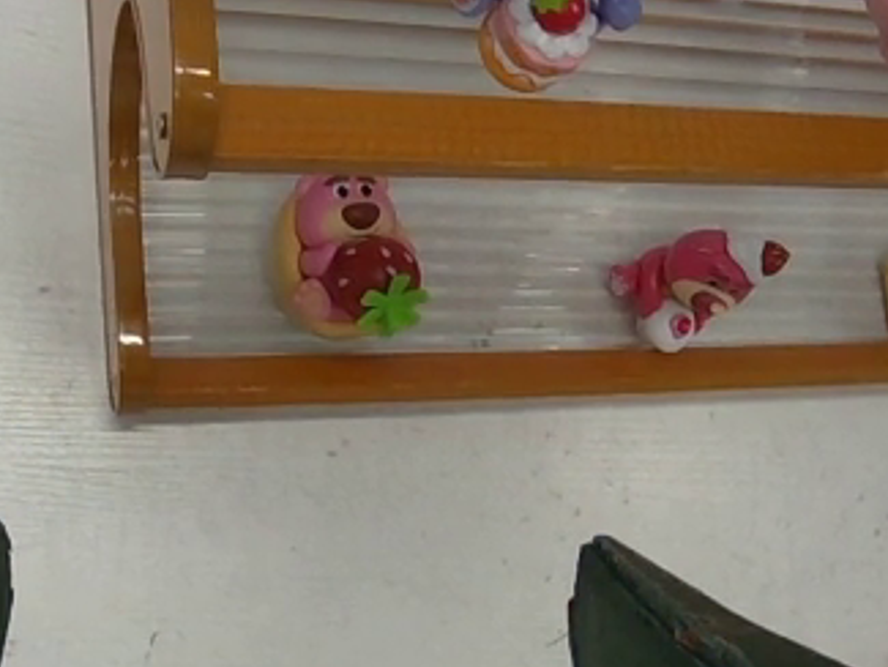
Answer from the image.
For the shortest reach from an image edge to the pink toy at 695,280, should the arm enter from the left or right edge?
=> right
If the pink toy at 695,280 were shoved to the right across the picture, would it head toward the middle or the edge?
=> the edge
